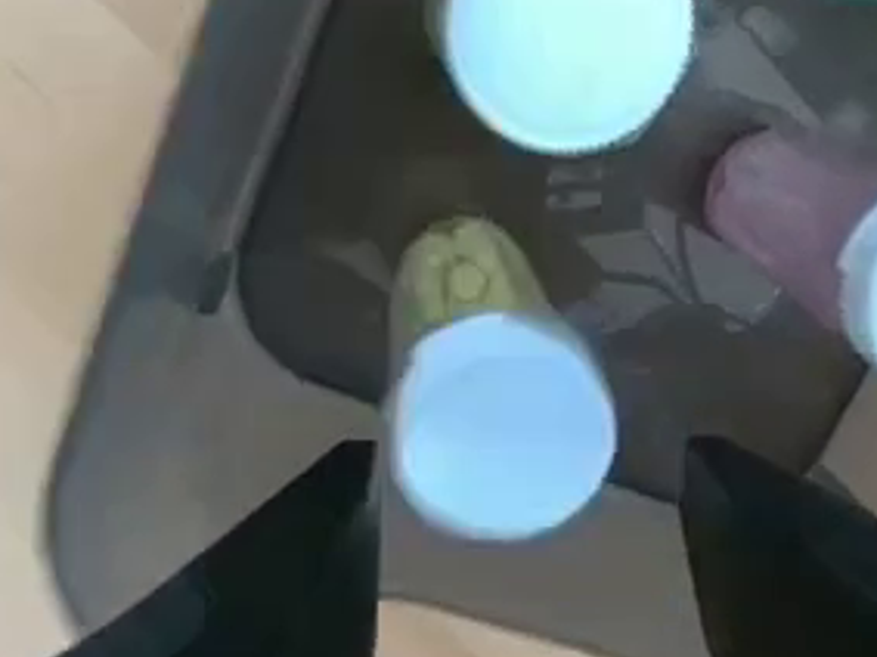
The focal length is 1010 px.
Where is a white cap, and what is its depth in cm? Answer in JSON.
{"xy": [500, 423], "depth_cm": 10.9}
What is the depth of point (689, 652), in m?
0.216
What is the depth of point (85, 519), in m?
0.192
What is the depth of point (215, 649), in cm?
6.2
